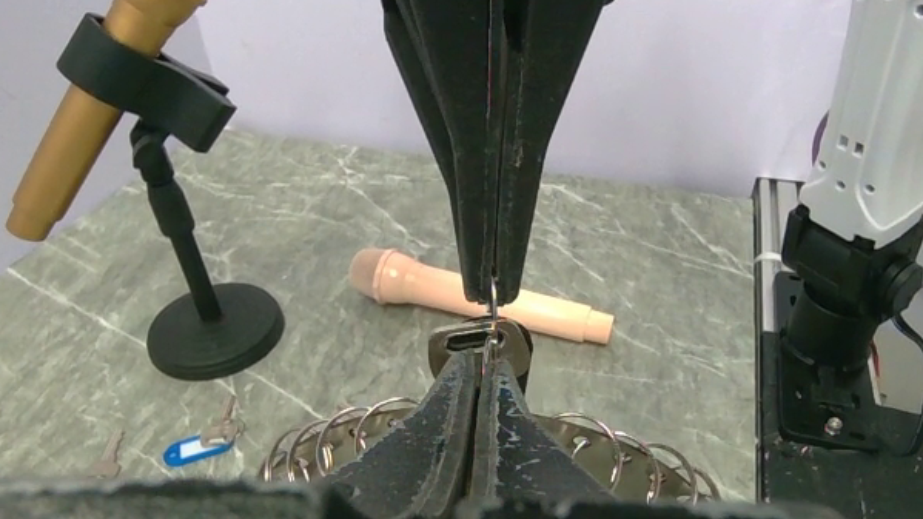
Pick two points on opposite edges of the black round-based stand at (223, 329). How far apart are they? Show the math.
Physical span ≈ 10.9 cm
Endpoints: (148, 351), (281, 313)
Span in the image = sqrt((281 - 148)^2 + (351 - 313)^2) = 138 px
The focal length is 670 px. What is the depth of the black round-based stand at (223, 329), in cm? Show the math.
Distance = focal length * physical span / span in the image = 670 * 10.9 / 138 = 52.9 cm
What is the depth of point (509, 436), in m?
0.096
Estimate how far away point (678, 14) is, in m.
0.688
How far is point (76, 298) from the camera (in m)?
0.613
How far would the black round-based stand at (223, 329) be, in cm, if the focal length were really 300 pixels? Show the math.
Distance = focal length * physical span / span in the image = 300 * 10.9 / 138 = 23.7 cm
